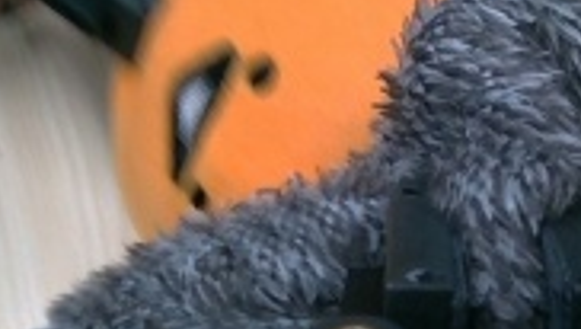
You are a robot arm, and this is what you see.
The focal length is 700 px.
Looking at point [71, 234] and point [317, 43], what sits nearer the lens is point [317, 43].
The camera is separated from point [454, 317] by 7.3 centimeters.
The range from the camera to point [490, 11] is 9.1 centimeters.
Ranking point [269, 59] and point [486, 103] by depth, the farther comes out as point [269, 59].
Point [486, 103] and point [71, 234] sit about 18.1 centimeters from each other.
